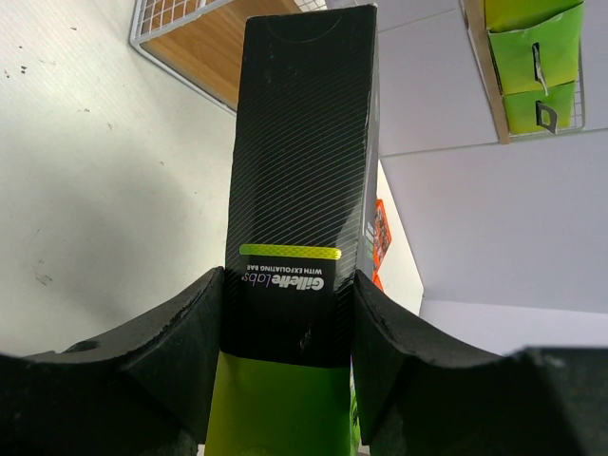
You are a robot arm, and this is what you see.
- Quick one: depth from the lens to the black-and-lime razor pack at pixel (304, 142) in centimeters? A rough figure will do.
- roughly 14 centimeters
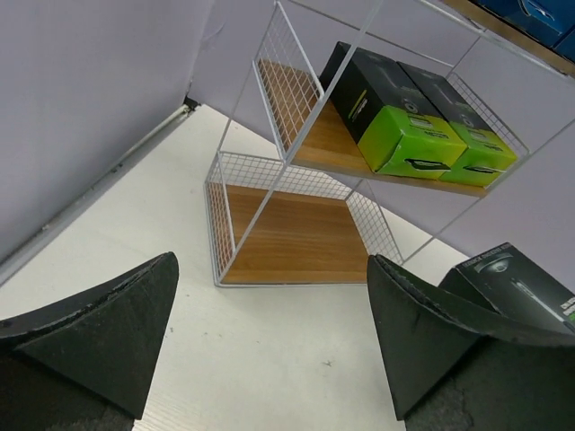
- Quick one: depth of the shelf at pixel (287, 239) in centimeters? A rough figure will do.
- roughly 59 centimeters
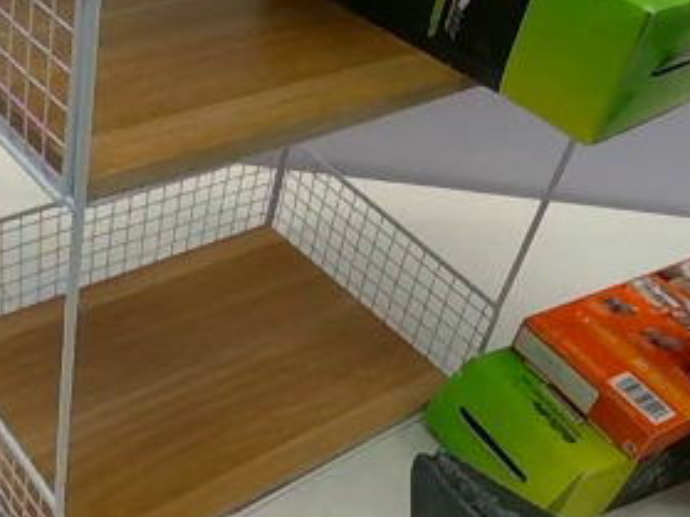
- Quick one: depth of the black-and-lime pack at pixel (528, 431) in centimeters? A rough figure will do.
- roughly 55 centimeters
